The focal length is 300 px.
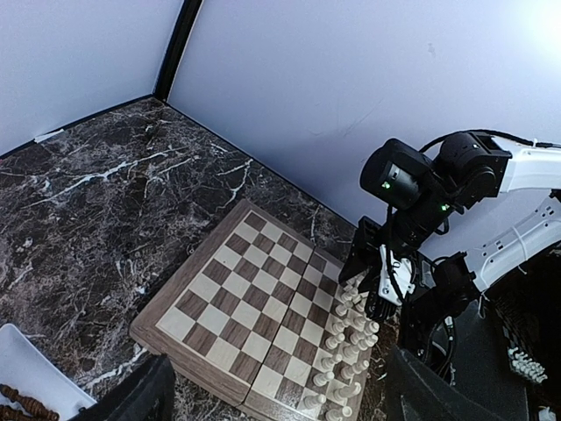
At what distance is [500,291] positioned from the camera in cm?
65.8

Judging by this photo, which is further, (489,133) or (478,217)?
(478,217)

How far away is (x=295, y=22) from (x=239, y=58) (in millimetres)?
152

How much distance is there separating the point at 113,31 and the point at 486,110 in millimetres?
743

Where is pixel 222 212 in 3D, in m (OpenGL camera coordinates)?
(-0.084, -0.002, -0.490)

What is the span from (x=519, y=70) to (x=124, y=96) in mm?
849

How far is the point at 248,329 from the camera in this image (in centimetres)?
33.7

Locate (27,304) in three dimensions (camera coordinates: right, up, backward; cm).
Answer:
(-27.4, -10.4, -24.7)

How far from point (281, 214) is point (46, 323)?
0.420 m

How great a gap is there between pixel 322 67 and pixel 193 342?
54.5 centimetres

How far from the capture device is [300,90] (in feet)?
1.988

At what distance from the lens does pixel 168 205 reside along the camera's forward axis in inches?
17.63

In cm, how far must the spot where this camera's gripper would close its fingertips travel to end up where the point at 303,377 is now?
26.9

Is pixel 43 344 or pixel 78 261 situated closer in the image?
pixel 43 344

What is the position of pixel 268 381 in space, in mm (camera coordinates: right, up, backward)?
(-5, -189, -298)

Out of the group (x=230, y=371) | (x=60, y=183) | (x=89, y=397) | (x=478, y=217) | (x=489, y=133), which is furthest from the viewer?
(x=478, y=217)

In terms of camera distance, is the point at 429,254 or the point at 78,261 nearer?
the point at 78,261

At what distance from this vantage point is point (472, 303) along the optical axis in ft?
2.087

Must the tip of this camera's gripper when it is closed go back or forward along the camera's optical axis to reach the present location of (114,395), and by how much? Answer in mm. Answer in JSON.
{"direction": "back", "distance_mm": 30}

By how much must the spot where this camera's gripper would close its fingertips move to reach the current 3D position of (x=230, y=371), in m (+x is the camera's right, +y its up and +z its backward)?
(-0.048, -0.117, -0.198)

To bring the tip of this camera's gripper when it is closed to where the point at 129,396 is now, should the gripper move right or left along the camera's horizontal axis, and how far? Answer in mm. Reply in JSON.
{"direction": "left", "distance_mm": 41}

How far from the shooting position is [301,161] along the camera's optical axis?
685mm

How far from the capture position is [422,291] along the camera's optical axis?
578 millimetres

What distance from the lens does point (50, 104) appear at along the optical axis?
0.413 meters

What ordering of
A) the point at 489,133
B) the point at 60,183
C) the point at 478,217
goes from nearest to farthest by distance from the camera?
1. the point at 489,133
2. the point at 60,183
3. the point at 478,217

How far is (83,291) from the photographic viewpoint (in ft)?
0.966

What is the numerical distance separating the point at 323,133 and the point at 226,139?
244mm
